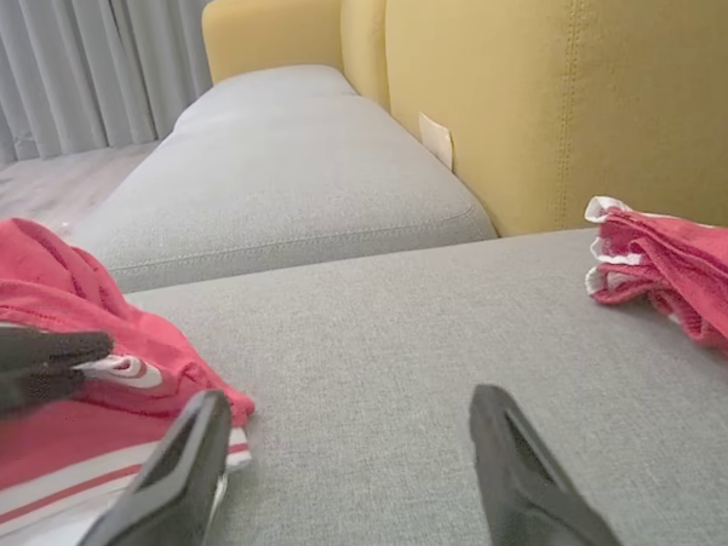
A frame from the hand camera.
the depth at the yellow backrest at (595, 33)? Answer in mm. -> It's roughly 587 millimeters from the lens.
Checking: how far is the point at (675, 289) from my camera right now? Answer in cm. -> Around 32.9 centimeters.
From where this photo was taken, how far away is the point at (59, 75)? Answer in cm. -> Somewhere near 355.8 centimeters.
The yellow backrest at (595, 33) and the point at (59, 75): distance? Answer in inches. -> It comes to 145.2 inches.
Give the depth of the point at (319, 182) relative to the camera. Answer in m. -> 0.789 meters.
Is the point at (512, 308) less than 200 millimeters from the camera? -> Nope.
